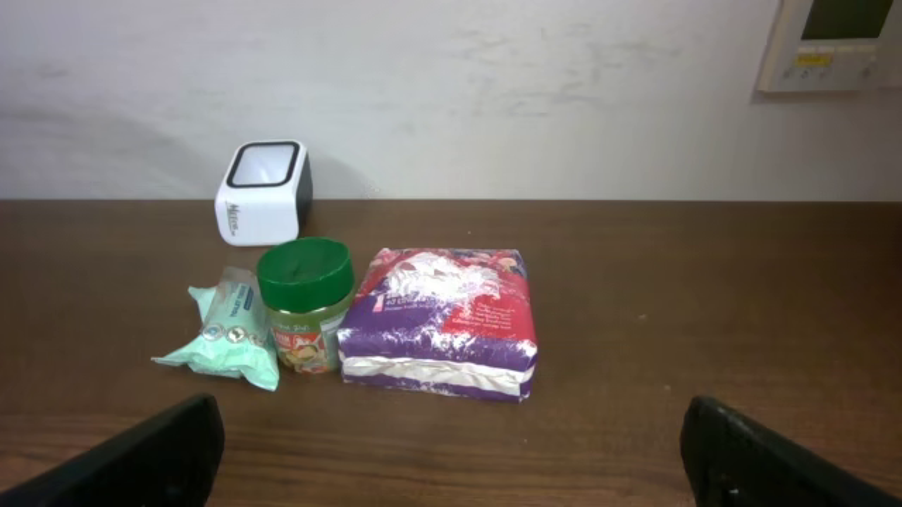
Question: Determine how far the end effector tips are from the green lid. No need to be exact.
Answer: 235 mm

